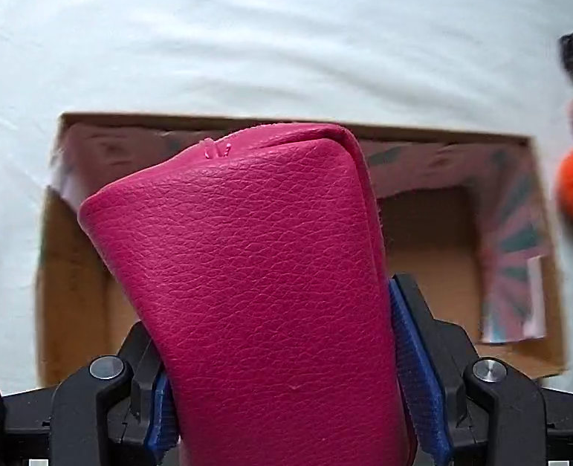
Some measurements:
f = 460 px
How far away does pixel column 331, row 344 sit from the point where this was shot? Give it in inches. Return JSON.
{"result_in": 3.8}
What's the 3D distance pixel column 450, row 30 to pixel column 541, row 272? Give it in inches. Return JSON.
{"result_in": 11.3}
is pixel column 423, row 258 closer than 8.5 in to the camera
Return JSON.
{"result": false}
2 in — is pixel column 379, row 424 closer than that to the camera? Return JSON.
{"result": false}
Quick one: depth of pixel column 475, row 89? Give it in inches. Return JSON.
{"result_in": 16.4}
